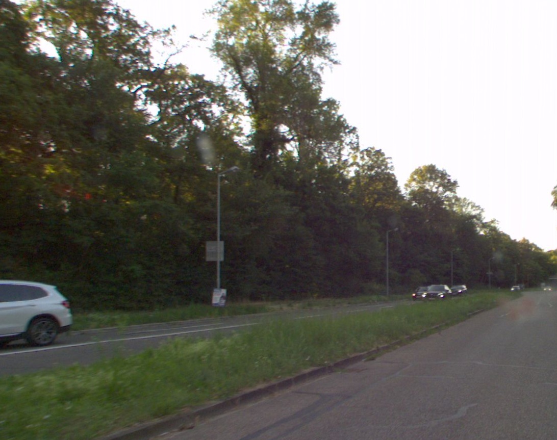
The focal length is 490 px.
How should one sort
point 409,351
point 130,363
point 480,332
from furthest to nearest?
point 480,332 → point 409,351 → point 130,363

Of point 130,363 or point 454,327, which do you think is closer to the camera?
point 130,363

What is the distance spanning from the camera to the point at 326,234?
48075 millimetres

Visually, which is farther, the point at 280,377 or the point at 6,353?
the point at 6,353

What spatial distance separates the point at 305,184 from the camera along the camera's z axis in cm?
4561

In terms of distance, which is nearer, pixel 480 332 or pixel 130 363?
pixel 130 363

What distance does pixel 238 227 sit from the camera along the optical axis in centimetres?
3169

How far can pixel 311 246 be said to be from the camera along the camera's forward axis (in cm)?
4056

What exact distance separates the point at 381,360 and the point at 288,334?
204cm

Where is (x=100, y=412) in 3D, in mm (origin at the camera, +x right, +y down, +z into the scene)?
(-1758, 1969, 5475)

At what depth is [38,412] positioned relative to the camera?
5401 millimetres

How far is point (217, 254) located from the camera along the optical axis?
1047 inches

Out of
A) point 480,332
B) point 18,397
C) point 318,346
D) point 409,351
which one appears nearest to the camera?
point 18,397

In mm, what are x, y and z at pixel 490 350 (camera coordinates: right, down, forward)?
(5042, 3020, 10808)

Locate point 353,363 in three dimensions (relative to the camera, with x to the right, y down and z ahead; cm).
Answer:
(155, 291, 998)

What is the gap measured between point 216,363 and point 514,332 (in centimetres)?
1100

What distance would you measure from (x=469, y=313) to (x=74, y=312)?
1680cm

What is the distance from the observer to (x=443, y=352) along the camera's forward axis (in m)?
10.9

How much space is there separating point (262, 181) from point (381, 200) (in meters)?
34.1

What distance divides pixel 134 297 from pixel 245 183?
9.19m

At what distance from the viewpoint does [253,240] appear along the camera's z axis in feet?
109

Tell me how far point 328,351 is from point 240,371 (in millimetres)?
2845

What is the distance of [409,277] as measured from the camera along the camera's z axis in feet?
237
